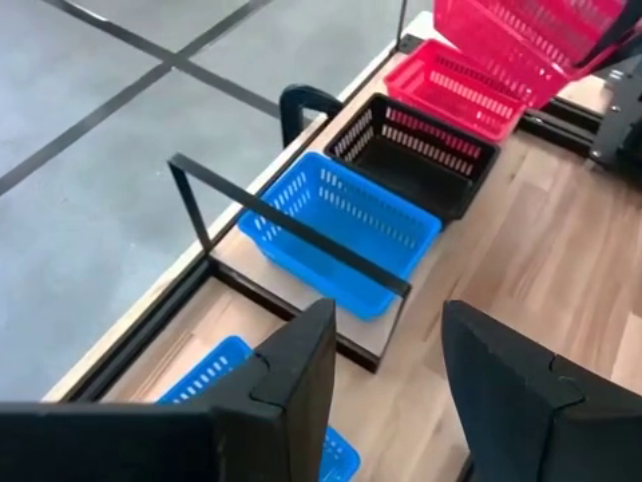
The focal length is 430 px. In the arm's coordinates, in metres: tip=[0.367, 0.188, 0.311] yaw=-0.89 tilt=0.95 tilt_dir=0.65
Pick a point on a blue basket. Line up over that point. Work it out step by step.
Blue basket: at (341, 459)
Spot straight below the gripper: (358, 466)
Offset right in the image: about -0.013 m
Offset up in the image: about 0.009 m
Image right, in the arm's axes = (cos(yaw), sin(yaw)) = (cos(-0.89), sin(-0.89)) = (0.629, -0.777)
Image up, in the arm's axes = (-sin(yaw), cos(yaw)) = (0.777, 0.629)
Move = offset right * image right + offset up * image up = -0.013 * (0.629, -0.777) + 0.009 * (0.777, 0.629) = (-0.001, 0.016) m
Target = tip + move = (0.367, 0.188) + (-0.001, 0.016) = (0.366, 0.204) m
Distance to move = sqrt((-0.001)^2 + 0.016^2) = 0.016 m
Lined up to begin with (within 0.02 m)? 0.016 < 0.02, so yes
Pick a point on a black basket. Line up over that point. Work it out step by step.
Black basket: at (412, 153)
Spot straight below the gripper: (358, 466)
Offset right in the image: about 0.066 m
Offset up in the image: about 0.336 m
Image right, in the arm's axes = (cos(yaw), sin(yaw)) = (cos(-0.89), sin(-0.89)) = (0.629, -0.777)
Image up, in the arm's axes = (-sin(yaw), cos(yaw)) = (0.777, 0.629)
Move = offset right * image right + offset up * image up = 0.066 * (0.629, -0.777) + 0.336 * (0.777, 0.629) = (0.303, 0.160) m
Target = tip + move = (0.367, 0.188) + (0.303, 0.160) = (0.670, 0.348) m
Distance to move = sqrt(0.303^2 + 0.160^2) = 0.343 m
Lined up to begin with (within 0.02 m)? 0.343 >= 0.02, so no
